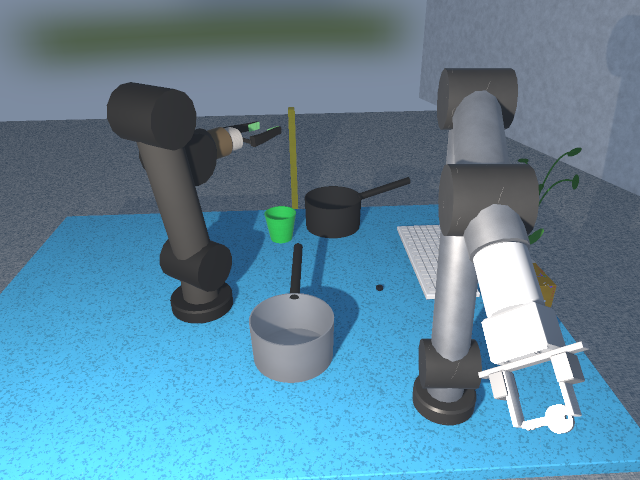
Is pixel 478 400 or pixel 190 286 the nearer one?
pixel 478 400

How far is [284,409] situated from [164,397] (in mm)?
231

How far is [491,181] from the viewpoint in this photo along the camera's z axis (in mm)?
560

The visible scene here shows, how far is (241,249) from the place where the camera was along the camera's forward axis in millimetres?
1445

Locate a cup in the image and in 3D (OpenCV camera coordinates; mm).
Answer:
[280, 227], at (-112, -35, 1437)

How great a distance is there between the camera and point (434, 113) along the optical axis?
5581 mm

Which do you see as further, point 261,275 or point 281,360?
point 261,275

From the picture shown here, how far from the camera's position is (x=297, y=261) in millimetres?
1167

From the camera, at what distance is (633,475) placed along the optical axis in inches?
66.53

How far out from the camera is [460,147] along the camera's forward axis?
63.8 centimetres

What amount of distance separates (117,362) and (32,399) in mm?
160

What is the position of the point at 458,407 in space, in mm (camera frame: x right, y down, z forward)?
(241, 292, 886)

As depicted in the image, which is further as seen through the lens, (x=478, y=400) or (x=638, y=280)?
(x=638, y=280)

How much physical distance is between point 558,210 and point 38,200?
144.06 inches

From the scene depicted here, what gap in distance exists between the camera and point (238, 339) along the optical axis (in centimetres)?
110.4

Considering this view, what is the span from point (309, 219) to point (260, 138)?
0.405 metres

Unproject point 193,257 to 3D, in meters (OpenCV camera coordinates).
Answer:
(-0.271, 0.037, 1.089)

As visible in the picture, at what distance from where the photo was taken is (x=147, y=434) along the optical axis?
34.90 inches
